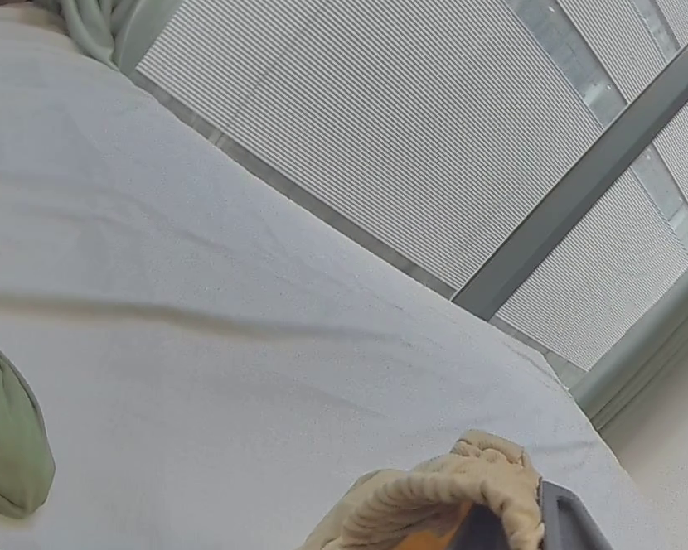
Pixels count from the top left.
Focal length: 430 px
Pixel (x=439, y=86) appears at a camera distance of 1.197 meters.
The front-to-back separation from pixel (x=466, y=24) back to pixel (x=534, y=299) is 0.398 meters.
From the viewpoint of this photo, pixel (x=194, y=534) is 0.344 meters away.
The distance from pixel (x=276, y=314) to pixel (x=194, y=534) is 0.384 meters.
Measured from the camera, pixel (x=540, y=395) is 1.171 meters away.
